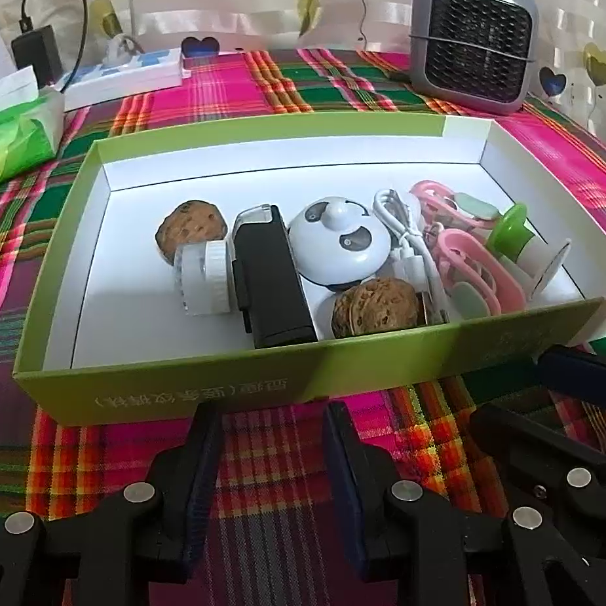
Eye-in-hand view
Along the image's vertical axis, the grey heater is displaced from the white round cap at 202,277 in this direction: up.
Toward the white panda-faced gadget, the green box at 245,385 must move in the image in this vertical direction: up.
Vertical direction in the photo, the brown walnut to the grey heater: up.
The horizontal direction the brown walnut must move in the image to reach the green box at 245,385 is left.
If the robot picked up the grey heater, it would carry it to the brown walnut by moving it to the left in the frame.
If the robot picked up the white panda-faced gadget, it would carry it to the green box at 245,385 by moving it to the left in the frame.
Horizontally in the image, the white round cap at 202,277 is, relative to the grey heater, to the left.
